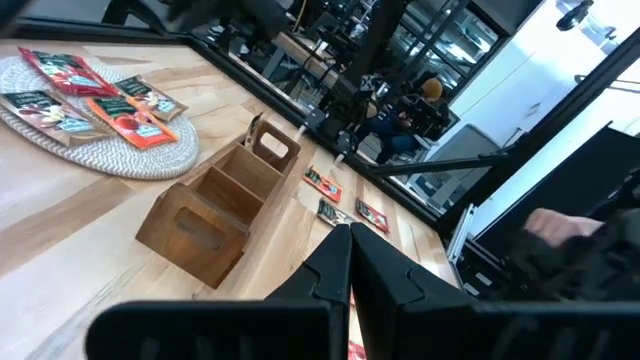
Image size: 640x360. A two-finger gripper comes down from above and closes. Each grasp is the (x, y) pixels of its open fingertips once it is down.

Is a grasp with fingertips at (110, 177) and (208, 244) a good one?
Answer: No

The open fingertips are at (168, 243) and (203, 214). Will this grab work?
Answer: Yes

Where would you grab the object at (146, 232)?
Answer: [[152, 198], [241, 268]]

